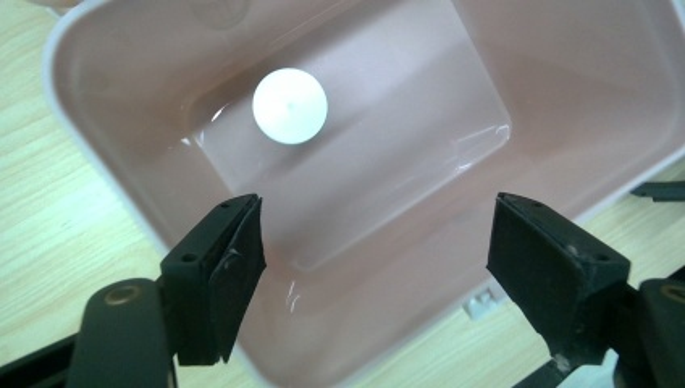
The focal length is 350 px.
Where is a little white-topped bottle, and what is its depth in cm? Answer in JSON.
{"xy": [289, 105], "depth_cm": 18.7}
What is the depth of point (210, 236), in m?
0.076
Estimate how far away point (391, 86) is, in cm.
25.0
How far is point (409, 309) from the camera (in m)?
0.152
